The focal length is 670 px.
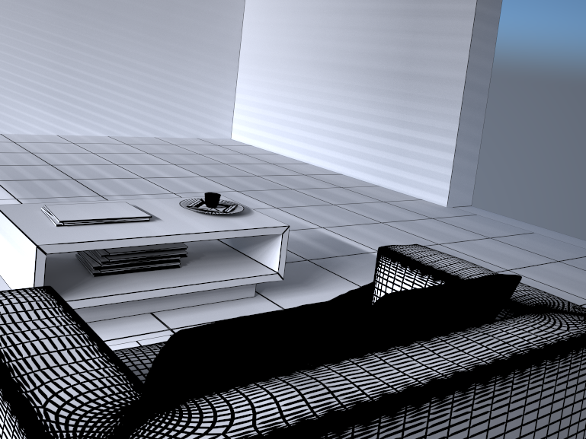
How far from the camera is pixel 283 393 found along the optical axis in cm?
137

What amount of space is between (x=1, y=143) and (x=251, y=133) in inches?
121

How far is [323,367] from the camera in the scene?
59.8 inches

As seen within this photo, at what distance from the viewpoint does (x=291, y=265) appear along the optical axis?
4026mm

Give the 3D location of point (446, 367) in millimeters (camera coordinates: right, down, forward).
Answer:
(358, 341, 1590)

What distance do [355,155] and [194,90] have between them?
2.66 meters

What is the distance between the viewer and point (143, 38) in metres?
8.12

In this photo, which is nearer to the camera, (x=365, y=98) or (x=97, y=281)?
(x=97, y=281)

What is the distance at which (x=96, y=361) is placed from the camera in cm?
145

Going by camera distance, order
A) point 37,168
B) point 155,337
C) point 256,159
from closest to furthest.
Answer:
point 155,337
point 37,168
point 256,159

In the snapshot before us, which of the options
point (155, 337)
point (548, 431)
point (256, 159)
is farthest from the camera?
point (256, 159)

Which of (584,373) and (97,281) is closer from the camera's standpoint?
(584,373)

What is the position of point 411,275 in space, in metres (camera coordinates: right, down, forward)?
(0.42, 0.20, 2.40)

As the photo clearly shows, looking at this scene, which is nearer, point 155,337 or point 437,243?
point 155,337

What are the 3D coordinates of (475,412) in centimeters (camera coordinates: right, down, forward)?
(42, 45, 159)

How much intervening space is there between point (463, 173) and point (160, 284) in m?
3.95

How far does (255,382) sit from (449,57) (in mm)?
5231

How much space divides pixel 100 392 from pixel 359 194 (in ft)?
17.0

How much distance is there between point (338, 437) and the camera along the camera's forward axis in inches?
52.2

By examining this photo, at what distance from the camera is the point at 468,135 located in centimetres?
616

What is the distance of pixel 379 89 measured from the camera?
269 inches

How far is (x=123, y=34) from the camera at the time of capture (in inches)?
313

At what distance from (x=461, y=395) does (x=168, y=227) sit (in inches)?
72.2
